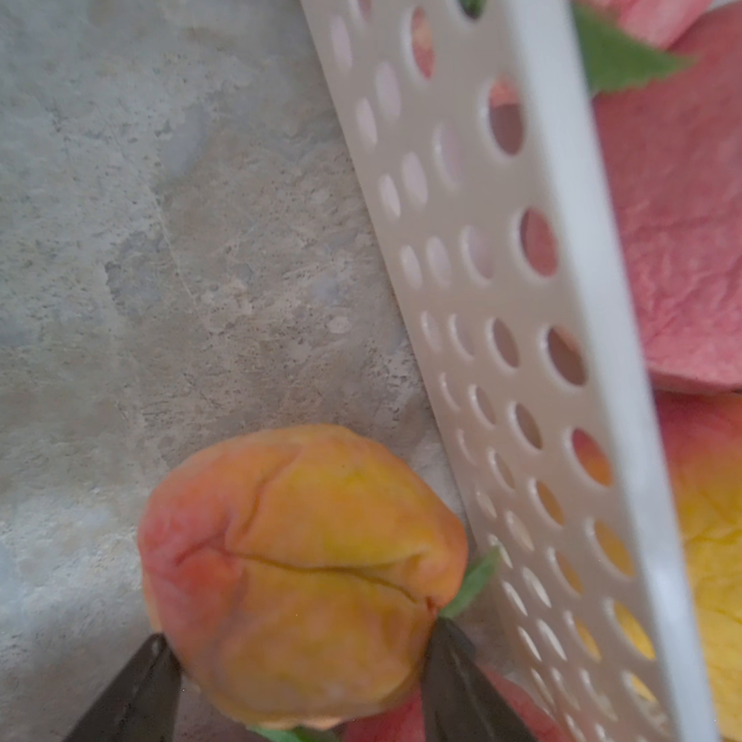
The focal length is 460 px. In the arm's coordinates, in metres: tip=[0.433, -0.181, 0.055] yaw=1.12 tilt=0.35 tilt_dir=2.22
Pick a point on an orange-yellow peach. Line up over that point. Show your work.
Orange-yellow peach: pixel (302, 548)
Where the gripper would land: (308, 645)
Offset right in the image ≈ -0.001 m
Offset up in the image ≈ 0.024 m
Image right, in the arm's axes = (cos(yaw), sin(yaw)) = (cos(1.12), sin(1.12)) = (0.436, 0.900)
Image up, in the arm's axes = (-sin(yaw), cos(yaw)) = (-0.900, 0.436)
Move = offset right × image right + offset up × image up = -0.001 × (0.436, 0.900) + 0.024 × (-0.900, 0.436) = (-0.022, 0.010) m
Target = tip + move = (0.433, -0.181) + (-0.022, 0.010) = (0.411, -0.171) m
Length of the move = √((-0.022)² + 0.010²) = 0.024 m
Lined up already (within 0.02 m)? 0.024 ≥ 0.02, so no
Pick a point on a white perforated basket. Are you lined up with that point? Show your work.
White perforated basket: pixel (524, 339)
Where the gripper would land: (308, 645)
Offset right in the image ≈ 0.028 m
Offset up in the image ≈ 0.060 m
Image right, in the arm's axes = (cos(yaw), sin(yaw)) = (cos(1.12), sin(1.12)) = (0.436, 0.900)
Image up, in the arm's axes = (-sin(yaw), cos(yaw)) = (-0.900, 0.436)
Move = offset right × image right + offset up × image up = 0.028 × (0.436, 0.900) + 0.060 × (-0.900, 0.436) = (-0.042, 0.051) m
Target = tip + move = (0.433, -0.181) + (-0.042, 0.051) = (0.391, -0.130) m
Length of the move = √((-0.042)² + 0.051²) = 0.066 m
Lined up (within 0.02 m)? 0.066 ≥ 0.02, so no
